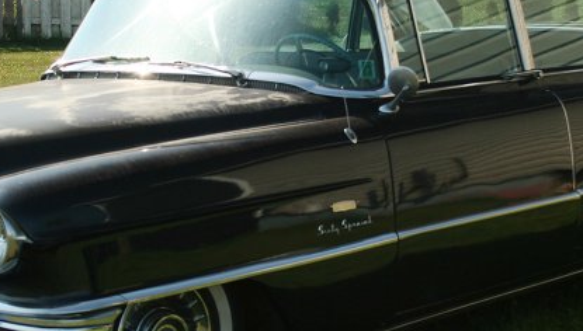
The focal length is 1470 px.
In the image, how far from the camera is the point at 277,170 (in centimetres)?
486

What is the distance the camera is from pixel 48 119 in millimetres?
4948

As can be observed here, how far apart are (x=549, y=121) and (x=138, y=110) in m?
1.72

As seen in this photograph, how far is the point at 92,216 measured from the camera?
4.35 metres

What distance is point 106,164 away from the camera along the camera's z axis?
14.9 feet

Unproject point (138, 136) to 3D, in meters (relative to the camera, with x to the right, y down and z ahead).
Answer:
(-0.51, -0.10, 4.87)

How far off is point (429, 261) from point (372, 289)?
286 mm

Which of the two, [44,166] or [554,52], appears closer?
[44,166]

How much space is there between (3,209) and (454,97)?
1974mm

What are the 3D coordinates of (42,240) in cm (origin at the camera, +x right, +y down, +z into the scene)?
(-72, 22, 425)

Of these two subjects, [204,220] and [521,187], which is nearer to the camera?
[204,220]

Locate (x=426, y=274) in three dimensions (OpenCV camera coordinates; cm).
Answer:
(49, 40, 533)

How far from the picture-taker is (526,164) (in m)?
5.68

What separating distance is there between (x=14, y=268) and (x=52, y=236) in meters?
0.16

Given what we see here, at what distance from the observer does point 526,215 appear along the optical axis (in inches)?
223

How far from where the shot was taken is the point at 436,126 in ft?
17.7

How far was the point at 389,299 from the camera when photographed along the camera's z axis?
5233mm

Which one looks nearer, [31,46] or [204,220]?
[204,220]

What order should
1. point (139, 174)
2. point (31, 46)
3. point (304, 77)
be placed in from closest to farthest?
point (139, 174) → point (304, 77) → point (31, 46)

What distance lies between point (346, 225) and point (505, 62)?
1214mm

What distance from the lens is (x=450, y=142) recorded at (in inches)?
213

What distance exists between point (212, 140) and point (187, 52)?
882mm

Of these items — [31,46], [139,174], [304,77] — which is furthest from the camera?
[31,46]
